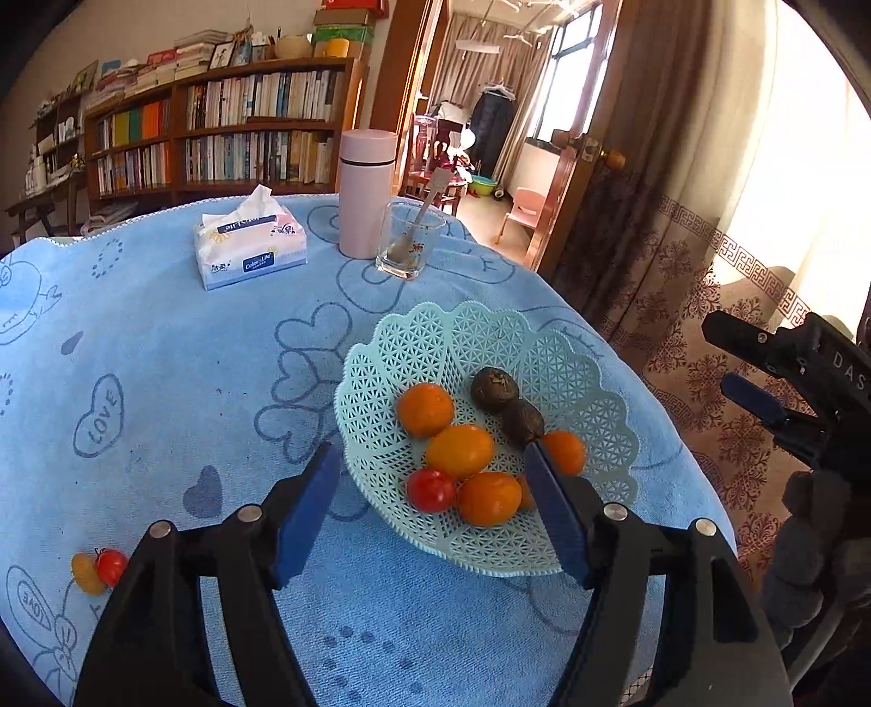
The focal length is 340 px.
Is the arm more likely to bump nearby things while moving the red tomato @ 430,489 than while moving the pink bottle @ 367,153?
no
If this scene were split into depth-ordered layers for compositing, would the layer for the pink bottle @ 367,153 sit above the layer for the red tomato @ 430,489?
no
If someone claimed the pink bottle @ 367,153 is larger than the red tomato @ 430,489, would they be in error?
no
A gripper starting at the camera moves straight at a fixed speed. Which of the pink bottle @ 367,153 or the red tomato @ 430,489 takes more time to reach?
the pink bottle
